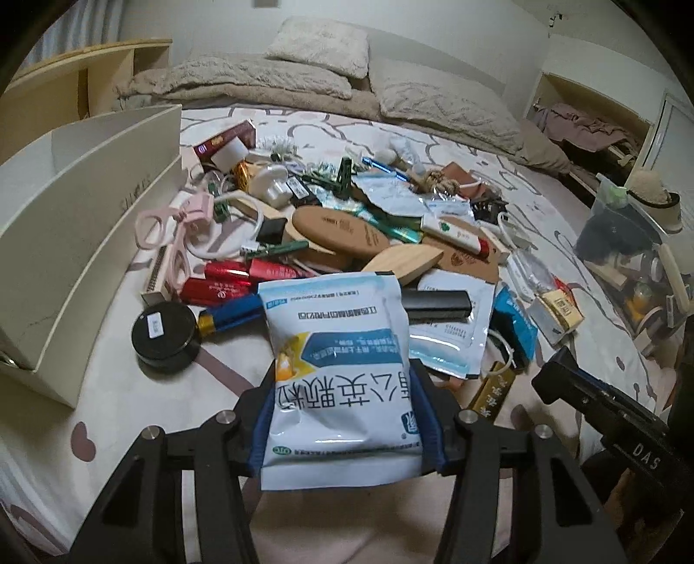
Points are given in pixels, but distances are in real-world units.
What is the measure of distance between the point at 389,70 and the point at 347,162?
88.5 cm

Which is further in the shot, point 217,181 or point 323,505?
point 217,181

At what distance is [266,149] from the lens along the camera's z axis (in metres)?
0.34

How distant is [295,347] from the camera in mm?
101

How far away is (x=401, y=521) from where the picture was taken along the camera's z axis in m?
0.11

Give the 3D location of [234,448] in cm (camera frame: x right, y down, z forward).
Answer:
(-3.3, 4.5, 6.6)

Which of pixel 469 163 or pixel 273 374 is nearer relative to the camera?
pixel 273 374

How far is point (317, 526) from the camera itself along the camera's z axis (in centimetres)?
9.9

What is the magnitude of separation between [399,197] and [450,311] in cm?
16.8

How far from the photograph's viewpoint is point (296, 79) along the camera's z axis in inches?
24.81

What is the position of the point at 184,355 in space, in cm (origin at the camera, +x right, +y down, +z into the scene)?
(-9.8, 3.5, 14.0)

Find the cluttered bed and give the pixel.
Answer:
(87,390)

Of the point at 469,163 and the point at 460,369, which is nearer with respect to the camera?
the point at 460,369

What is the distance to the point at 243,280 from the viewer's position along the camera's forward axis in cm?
19.4

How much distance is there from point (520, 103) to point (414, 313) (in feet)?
5.70

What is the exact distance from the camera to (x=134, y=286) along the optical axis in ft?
0.57

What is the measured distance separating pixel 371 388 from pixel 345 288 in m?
0.05

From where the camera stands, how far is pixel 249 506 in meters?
0.10

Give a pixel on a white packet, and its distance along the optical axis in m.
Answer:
[338, 373], 0.092 m
